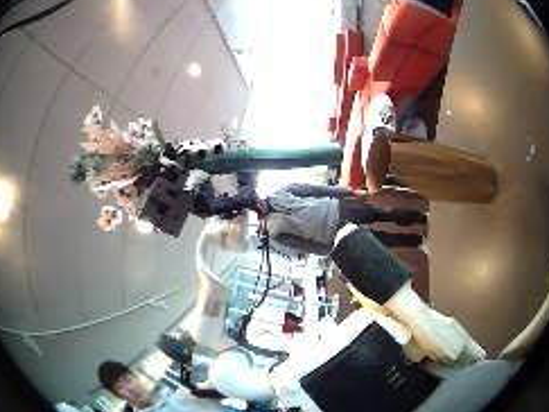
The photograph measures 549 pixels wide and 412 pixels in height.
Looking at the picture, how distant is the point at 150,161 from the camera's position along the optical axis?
0.26 metres

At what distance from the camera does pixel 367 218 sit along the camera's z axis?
1.09m

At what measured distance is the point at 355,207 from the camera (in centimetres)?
112.2

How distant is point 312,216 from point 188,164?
1002 millimetres

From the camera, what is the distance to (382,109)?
1222 mm

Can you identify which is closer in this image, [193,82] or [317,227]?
[317,227]

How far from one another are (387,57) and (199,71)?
3.00 metres

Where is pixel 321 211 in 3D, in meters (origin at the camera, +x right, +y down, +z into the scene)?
(0.325, 0.044, 1.162)

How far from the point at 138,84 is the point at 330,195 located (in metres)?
2.38

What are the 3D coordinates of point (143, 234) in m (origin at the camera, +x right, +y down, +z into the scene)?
(-1.589, 0.404, 1.771)

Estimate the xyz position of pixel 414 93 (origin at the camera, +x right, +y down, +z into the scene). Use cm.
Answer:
(137.5, -100.0, 111.3)

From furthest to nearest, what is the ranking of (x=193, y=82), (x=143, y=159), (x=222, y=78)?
(x=222, y=78) → (x=193, y=82) → (x=143, y=159)

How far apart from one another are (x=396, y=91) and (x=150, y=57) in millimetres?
2886

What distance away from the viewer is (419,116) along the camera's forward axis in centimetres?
128.9

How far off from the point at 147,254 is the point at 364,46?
19.023ft

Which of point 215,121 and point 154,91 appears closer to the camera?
point 154,91

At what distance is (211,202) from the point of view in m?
0.27

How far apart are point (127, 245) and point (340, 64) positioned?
561.0 cm

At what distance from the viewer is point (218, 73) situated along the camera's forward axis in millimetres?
2898

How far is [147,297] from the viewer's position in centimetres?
182.8

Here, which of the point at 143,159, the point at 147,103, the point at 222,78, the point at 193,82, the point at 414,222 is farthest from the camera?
the point at 222,78

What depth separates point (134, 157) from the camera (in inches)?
9.60

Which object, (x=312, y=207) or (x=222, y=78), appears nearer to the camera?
(x=312, y=207)
